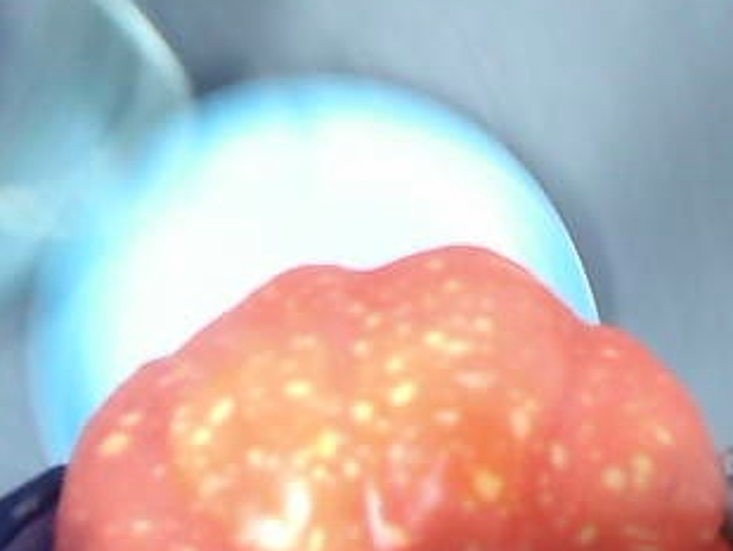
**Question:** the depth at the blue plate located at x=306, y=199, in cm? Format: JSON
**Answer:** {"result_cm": 41.4}

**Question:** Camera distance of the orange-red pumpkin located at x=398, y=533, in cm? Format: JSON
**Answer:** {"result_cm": 9.6}

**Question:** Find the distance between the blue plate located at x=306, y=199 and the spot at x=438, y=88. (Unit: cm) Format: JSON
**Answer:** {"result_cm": 7.1}

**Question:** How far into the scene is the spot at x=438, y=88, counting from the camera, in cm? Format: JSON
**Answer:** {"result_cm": 42.9}

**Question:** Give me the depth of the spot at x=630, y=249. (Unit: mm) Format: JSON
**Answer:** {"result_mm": 425}

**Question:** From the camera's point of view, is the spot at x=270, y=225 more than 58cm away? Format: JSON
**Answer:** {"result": false}

